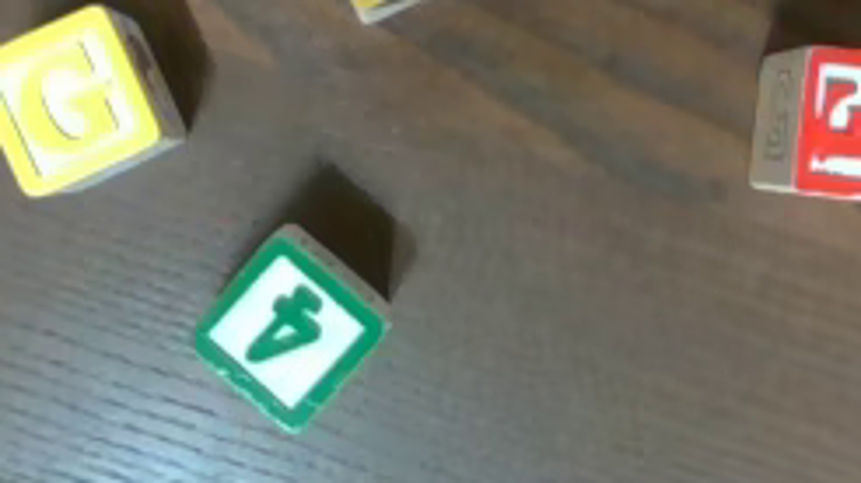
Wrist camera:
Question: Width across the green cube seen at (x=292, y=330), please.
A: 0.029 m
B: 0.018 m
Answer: A

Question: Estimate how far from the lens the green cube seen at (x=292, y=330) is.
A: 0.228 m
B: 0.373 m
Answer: A

